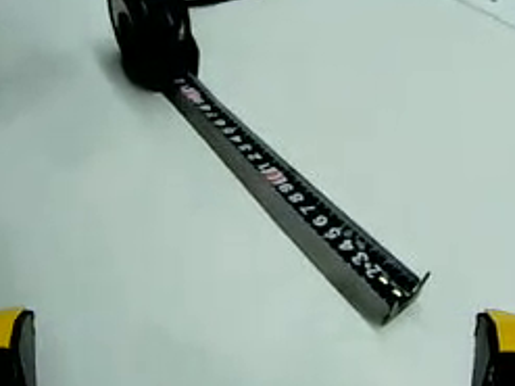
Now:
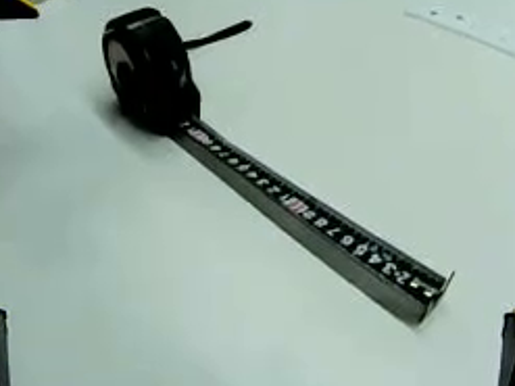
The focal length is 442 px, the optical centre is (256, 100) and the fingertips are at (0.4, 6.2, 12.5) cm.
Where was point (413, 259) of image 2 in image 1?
[388, 252]
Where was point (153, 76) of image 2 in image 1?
[149, 28]
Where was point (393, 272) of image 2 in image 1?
[363, 263]
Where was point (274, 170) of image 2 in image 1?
[259, 135]
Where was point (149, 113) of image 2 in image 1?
[143, 67]
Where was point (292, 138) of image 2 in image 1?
[292, 104]
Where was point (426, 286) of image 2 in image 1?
[397, 284]
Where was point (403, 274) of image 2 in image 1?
[374, 267]
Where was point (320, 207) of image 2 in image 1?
[298, 181]
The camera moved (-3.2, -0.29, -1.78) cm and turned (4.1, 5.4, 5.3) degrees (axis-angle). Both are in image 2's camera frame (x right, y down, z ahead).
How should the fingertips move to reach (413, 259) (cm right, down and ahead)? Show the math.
In image 1: (388, 252)
Lens distortion: too large to triangulate
Depth ~ 21.8 cm
Right of the camera ~ 8.5 cm
Down from the camera ~ 8.6 cm
From the fingertips = (right, down, depth) - fingertips = (8.5, 8.6, 21.8) - (0.4, 6.2, 12.5) = (8.1, 2.4, 9.3) cm
Between the fingers? no
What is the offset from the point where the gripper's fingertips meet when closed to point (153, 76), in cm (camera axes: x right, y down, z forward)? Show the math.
In image 1: (149, 28)
Lens distortion: small
With the camera's turn undone = (149, 28) rotated by (-4.1, -5.4, -5.3) degrees = (100, 71)
Shift in x = 100 - 153 = -53 px
Pixels from centre = 100 - 256 = -156 px
Depth = (focal length * move right - pixels from centre * move ahead) / shift = (442 * (-3.2) - (-156) * (-1.78)) / (-53) = (-1414.4 - 277.68) / (-53) = -1692.08 / (-53) = 31.9 cm
Right of the camera ~ -7.6 cm
Down from the camera ~ -1.8 cm
From the fingertips = (right, down, depth) - fingertips = (-7.6, -1.8, 31.9) - (0.4, 6.2, 12.5) = (-8.0, -8.0, 19.4) cm
Between the fingers? no
